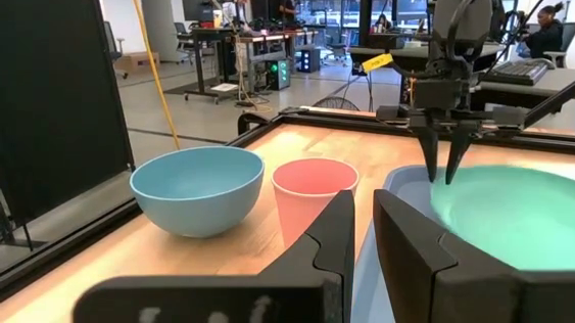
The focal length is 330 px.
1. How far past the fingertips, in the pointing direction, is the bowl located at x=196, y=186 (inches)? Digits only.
12.0
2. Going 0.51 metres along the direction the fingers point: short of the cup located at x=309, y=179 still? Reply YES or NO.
NO.
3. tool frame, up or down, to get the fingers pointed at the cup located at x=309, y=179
down
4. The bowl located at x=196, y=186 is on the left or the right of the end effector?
left
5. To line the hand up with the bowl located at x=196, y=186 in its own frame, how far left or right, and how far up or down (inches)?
left 7.6, down 6.1
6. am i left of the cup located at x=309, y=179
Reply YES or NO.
NO.
